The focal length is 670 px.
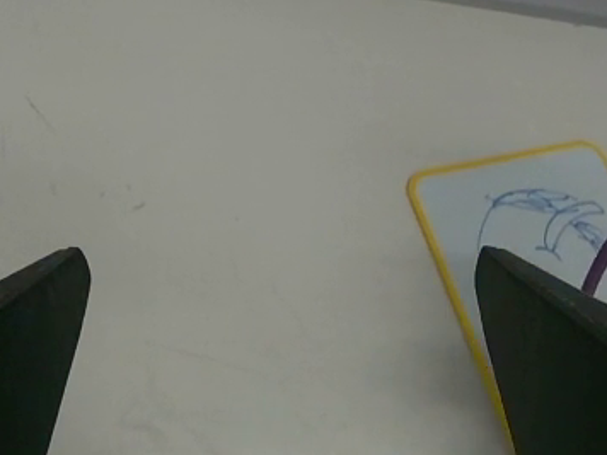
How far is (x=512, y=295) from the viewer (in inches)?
5.11

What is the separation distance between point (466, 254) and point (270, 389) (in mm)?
198

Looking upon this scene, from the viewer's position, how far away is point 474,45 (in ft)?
2.151

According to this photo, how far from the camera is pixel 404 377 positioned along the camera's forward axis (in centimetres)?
49.9

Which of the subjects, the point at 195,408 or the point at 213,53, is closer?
the point at 195,408

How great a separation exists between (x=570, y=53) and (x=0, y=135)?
54.8 centimetres

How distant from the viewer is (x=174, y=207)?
0.511 metres

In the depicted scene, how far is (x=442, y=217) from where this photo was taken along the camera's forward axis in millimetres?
564

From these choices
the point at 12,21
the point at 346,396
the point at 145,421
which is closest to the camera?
the point at 145,421

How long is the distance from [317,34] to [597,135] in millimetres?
286

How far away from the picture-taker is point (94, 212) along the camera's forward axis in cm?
49.5

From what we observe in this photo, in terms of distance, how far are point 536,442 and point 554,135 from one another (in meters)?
0.561

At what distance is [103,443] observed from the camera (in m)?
0.434

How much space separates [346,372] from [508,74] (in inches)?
13.56

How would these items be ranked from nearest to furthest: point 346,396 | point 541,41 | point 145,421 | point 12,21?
point 145,421 → point 346,396 → point 12,21 → point 541,41

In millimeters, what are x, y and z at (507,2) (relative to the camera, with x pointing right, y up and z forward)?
(217, 239, 700)

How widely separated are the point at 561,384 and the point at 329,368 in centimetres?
38.9

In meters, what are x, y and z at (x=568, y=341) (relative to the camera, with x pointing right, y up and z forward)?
(0.041, -0.018, 0.105)

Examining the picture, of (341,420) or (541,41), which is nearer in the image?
(341,420)

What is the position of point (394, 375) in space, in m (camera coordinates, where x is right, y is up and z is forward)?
(0.066, -0.108, 0.498)

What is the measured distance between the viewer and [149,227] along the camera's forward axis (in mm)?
500

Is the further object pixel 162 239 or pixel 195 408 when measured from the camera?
pixel 162 239

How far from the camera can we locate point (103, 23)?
0.566m
